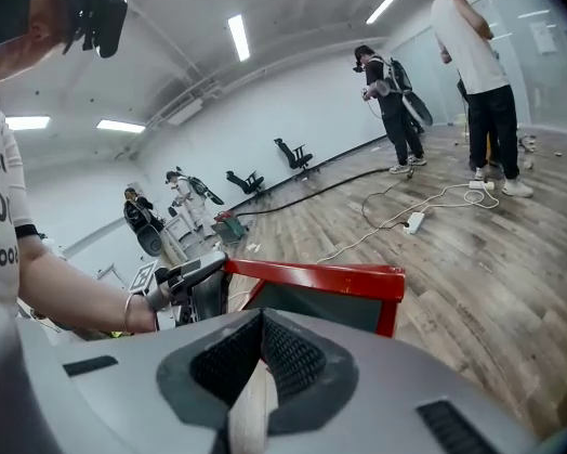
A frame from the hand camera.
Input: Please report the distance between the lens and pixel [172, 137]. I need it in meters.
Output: 3.529 meters
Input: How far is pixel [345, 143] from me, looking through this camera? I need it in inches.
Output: 161.1 inches
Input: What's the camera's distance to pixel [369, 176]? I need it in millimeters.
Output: 2202 millimeters
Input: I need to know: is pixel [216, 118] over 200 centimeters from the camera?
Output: yes
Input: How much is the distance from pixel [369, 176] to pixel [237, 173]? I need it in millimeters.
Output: 3186 millimeters
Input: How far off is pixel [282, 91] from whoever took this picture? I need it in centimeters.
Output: 344.5 centimeters
